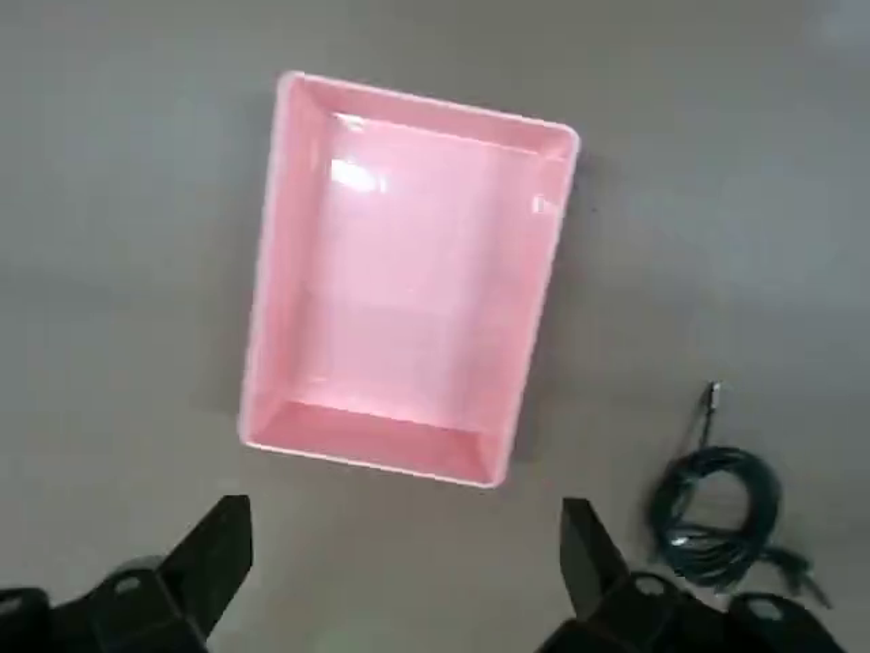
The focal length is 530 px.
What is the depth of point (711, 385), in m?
0.554
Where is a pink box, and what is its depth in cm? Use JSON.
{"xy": [408, 272], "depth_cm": 53.1}
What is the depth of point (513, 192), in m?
0.512
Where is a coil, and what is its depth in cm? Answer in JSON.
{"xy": [719, 502], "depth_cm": 58.5}
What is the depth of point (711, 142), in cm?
49.9
